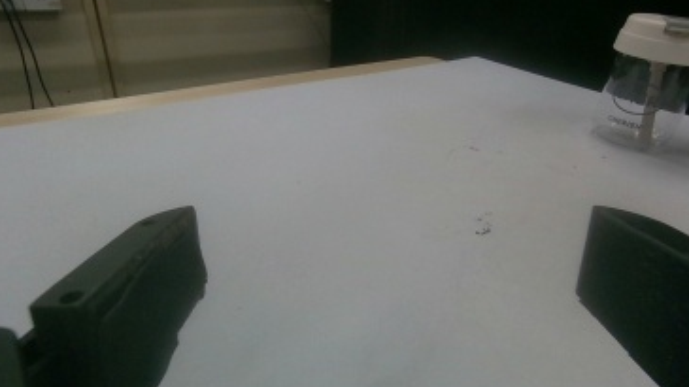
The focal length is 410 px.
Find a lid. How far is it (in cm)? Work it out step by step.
Position in the image: (659, 38)
Opposite edges: (671, 64), (676, 17)
Apparent span = sqrt((676 - 671)^2 + (64 - 17)^2) = 47 px
Actual span: about 3.7 cm
Distance from the camera = focal length * actual span / apparent span = 410 * 3.7 / 47 = 32.3 cm
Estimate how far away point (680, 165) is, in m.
0.38
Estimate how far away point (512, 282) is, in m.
0.23
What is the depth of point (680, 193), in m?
0.33
